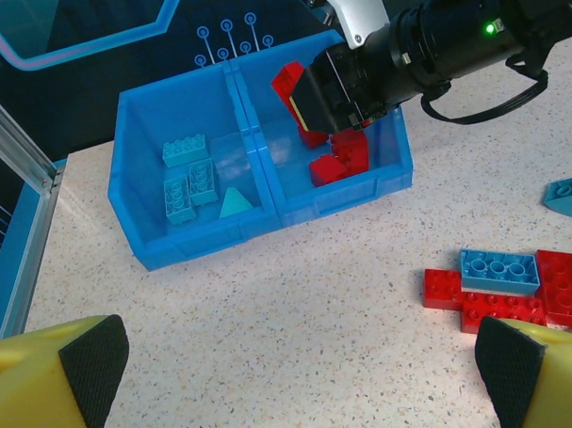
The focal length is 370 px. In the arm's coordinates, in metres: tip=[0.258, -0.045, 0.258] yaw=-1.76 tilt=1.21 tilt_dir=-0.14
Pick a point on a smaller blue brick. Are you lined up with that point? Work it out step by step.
Smaller blue brick: pixel (494, 272)
Spot straight below the gripper: below the picture
Error right in the picture ≈ 0.145 m
Error up in the picture ≈ 0.141 m
Picture right, in the arm's axes = (cos(yaw), sin(yaw)) = (cos(-1.76), sin(-1.76)) = (-0.188, -0.982)
Picture up, in the arm's axes = (-sin(yaw), cos(yaw)) = (0.982, -0.188)
Move = error right × picture right + error up × picture up = 0.145 × (-0.188, -0.982) + 0.141 × (0.982, -0.188) = (0.111, -0.169) m
New position = tip + move = (0.258, -0.045) + (0.111, -0.169) = (0.369, -0.214) m
Distance to move = √(0.111² + (-0.169)²) = 0.202 m
Lined up (within 0.02 m)? 0.202 ≥ 0.02, so no
